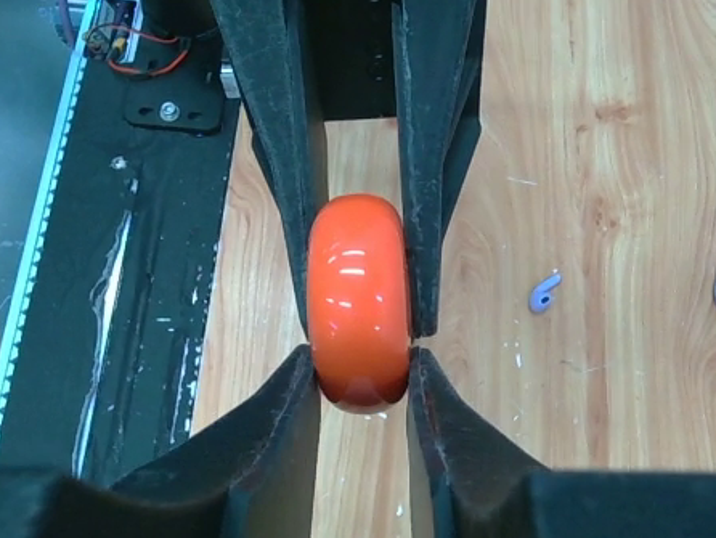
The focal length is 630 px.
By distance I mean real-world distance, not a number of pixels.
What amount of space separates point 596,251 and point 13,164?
0.419 m

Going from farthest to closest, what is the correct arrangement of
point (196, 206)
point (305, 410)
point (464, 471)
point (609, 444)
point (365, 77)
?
1. point (196, 206)
2. point (609, 444)
3. point (365, 77)
4. point (305, 410)
5. point (464, 471)

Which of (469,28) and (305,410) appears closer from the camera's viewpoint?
(305,410)

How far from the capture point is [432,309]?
148mm

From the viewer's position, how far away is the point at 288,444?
98 mm

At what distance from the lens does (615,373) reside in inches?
16.35

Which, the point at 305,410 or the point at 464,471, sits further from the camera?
the point at 305,410

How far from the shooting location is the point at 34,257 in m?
0.432

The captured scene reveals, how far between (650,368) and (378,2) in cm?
34.8

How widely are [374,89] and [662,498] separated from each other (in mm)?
170

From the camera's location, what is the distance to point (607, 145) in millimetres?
466

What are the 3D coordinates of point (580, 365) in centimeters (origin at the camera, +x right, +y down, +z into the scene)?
(15.2, 6.6, 41.7)

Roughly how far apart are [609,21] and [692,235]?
0.618ft

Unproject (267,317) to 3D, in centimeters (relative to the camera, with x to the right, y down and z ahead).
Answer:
(-6.1, 3.3, 42.5)

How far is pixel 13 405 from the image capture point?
405 mm

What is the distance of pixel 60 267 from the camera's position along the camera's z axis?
16.95 inches

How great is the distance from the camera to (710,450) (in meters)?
0.401

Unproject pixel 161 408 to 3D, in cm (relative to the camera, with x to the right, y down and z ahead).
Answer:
(-12.6, 9.0, 40.7)

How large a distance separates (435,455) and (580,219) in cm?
39.9

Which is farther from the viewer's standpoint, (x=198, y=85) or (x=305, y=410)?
(x=198, y=85)

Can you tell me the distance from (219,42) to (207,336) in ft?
0.724

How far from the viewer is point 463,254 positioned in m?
0.439

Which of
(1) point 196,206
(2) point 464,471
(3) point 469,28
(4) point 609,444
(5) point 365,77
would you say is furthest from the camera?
(1) point 196,206
